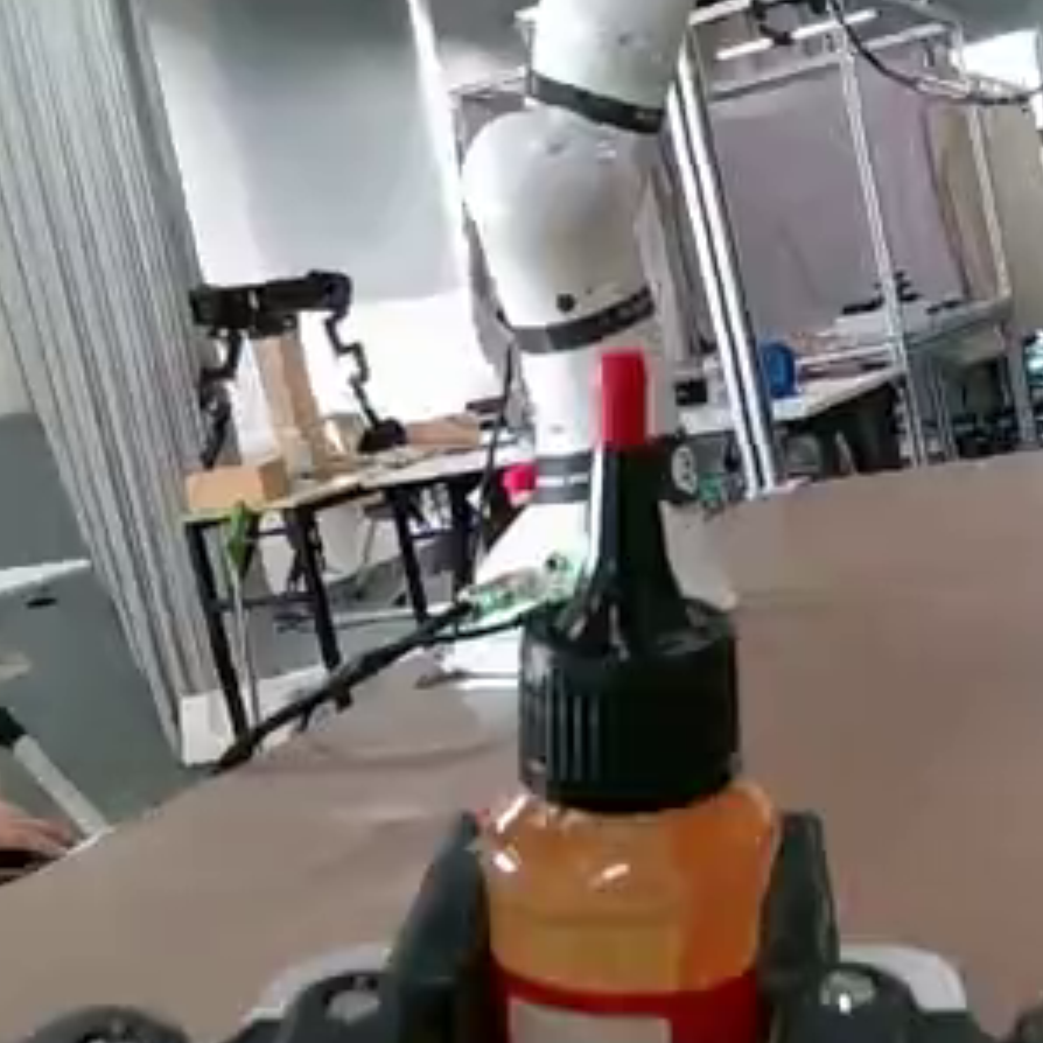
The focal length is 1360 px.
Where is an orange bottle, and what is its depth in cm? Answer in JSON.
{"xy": [631, 852], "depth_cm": 12.5}
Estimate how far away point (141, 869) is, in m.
0.733
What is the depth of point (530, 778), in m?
0.132
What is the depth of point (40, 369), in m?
3.847
